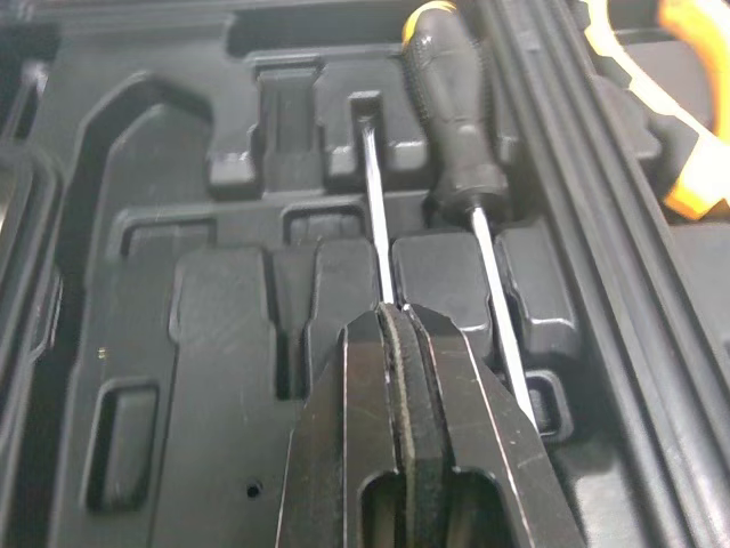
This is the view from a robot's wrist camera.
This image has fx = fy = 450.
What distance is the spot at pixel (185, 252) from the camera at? 12.6 cm
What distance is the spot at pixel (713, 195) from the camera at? 12.0 cm
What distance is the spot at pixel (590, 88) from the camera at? 13.2 cm
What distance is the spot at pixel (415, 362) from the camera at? 7.4 cm
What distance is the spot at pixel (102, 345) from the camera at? 11.3 cm
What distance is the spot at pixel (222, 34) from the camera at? 15.8 cm
